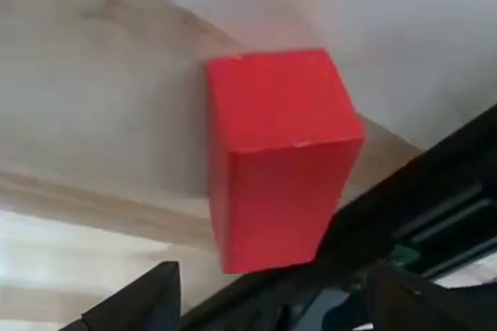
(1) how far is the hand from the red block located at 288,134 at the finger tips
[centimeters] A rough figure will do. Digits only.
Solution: 4
